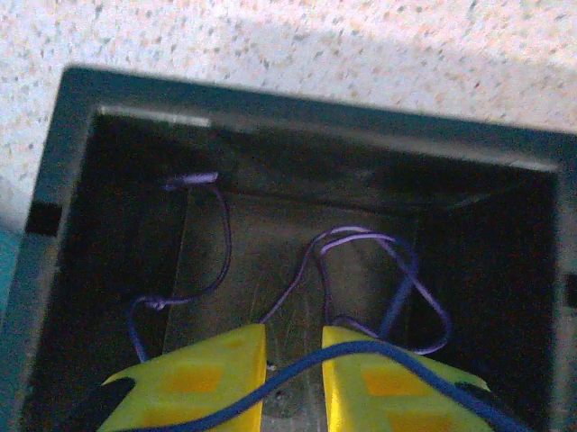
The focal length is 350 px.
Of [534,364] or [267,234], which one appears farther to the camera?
[267,234]

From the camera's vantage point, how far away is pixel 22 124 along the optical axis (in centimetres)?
15.5

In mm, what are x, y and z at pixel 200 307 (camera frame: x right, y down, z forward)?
(-36, 38, 143)

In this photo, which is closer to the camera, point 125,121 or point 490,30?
point 125,121

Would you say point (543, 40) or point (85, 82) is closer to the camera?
point (85, 82)

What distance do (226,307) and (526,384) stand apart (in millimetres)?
103

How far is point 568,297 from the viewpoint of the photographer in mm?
71

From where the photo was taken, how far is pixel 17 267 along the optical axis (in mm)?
70

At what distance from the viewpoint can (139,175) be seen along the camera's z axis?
101 mm

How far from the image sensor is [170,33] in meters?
0.162

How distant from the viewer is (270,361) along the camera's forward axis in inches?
5.54

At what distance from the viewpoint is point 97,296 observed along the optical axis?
0.089 m

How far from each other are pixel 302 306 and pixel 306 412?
0.041 meters

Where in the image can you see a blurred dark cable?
(361, 344)

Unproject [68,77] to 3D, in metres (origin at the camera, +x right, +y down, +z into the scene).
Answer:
(-0.047, -0.030, 0.075)

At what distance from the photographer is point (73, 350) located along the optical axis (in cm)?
8.1

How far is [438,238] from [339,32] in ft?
0.345

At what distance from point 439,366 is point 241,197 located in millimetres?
102
